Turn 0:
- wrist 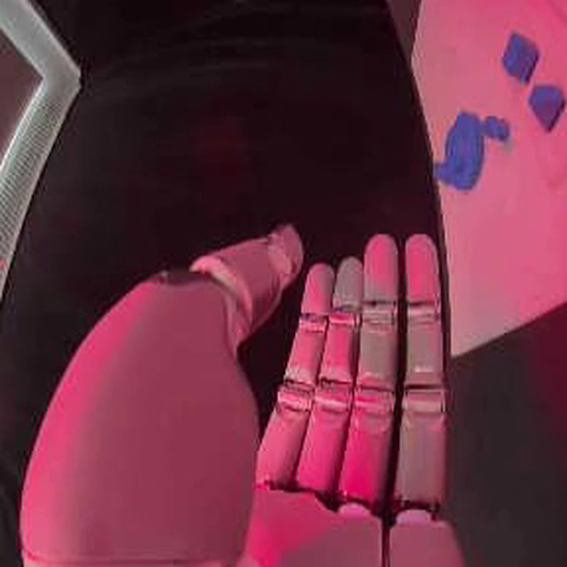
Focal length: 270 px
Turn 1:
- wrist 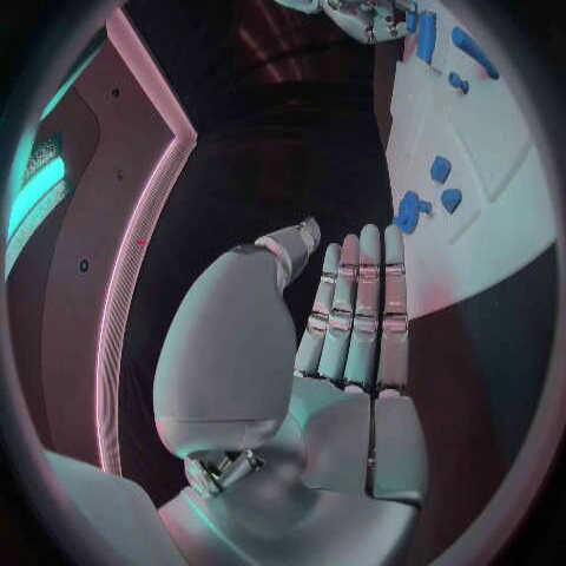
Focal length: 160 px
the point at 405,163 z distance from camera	228mm.
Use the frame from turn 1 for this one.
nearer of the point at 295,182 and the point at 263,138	The point at 295,182.
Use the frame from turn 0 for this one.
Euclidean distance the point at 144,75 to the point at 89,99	443mm.
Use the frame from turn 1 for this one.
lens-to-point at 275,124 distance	1090mm.
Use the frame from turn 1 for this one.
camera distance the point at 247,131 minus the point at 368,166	393mm.
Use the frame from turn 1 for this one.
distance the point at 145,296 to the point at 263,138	1431mm.
